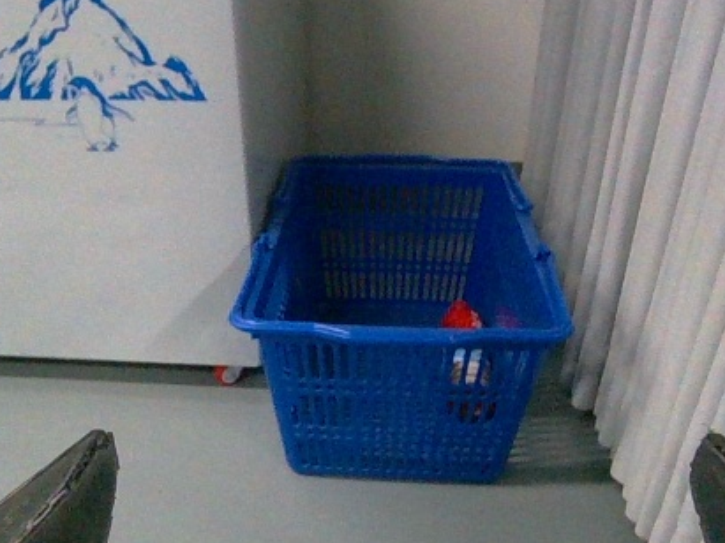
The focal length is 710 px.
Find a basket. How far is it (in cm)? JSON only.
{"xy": [358, 397], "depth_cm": 77.7}
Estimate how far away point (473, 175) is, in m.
1.017
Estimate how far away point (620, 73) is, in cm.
78.5
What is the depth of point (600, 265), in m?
0.839
